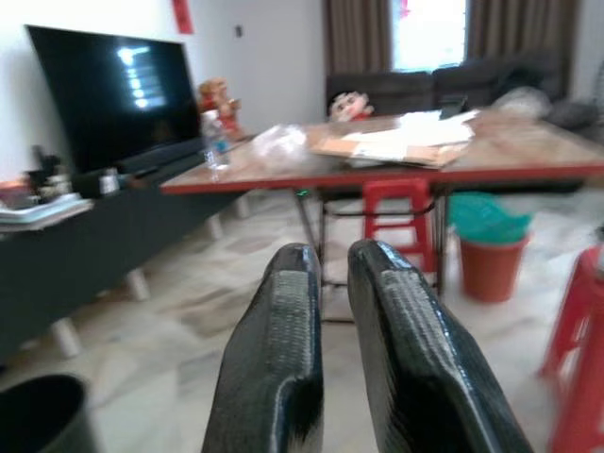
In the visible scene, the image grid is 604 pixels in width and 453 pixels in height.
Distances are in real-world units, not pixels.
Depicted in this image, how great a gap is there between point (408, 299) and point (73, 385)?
1127mm

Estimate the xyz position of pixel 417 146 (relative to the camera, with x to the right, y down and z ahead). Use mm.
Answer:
(231, -156, 782)

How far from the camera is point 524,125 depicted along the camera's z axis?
3.037ft

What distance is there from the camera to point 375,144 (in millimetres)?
824

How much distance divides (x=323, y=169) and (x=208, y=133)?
32.2 cm

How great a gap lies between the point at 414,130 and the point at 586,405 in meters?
0.69

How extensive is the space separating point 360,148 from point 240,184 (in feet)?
0.86

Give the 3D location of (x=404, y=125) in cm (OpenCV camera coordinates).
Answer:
(30.2, -29.3, 115.5)

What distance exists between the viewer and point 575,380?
80.6cm

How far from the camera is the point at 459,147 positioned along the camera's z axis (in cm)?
79.3

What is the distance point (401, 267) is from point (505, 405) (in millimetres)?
29

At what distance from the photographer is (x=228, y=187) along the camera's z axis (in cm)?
82.5

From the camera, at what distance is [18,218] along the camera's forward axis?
47.03 inches

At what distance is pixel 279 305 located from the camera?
66 millimetres

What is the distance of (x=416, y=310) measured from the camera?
0.06m

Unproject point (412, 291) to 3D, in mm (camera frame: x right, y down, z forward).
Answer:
(20, 12, 69)

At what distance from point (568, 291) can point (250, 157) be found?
88.6 centimetres

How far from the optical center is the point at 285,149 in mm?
1015
